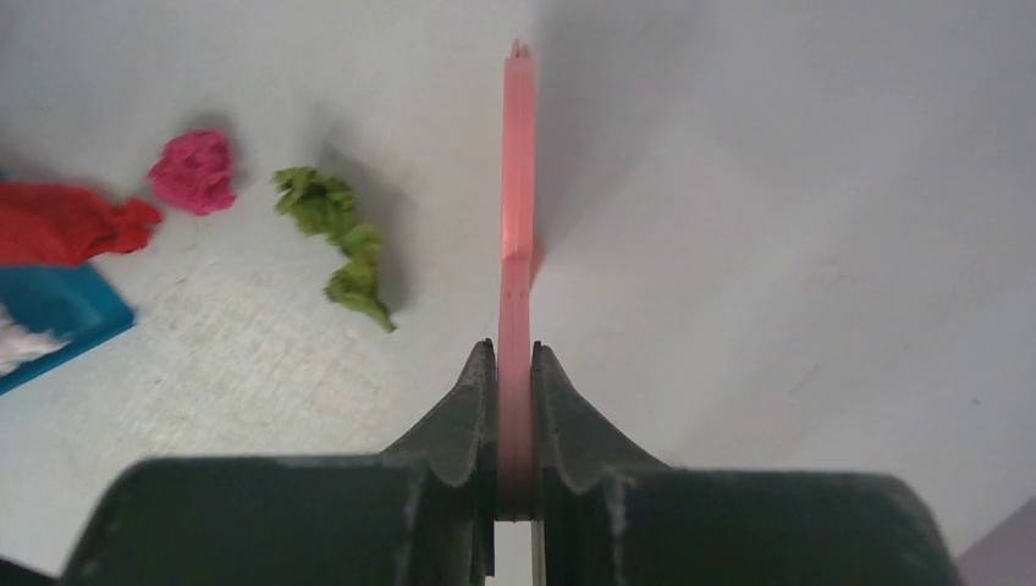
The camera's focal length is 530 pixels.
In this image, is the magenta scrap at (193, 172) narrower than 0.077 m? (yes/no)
yes

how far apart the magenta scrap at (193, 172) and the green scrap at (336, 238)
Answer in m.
approximately 0.07 m

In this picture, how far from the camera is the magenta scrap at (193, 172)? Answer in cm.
approximately 25 cm

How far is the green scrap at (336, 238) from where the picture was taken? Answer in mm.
approximately 265 mm

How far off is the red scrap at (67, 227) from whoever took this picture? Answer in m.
approximately 0.24 m

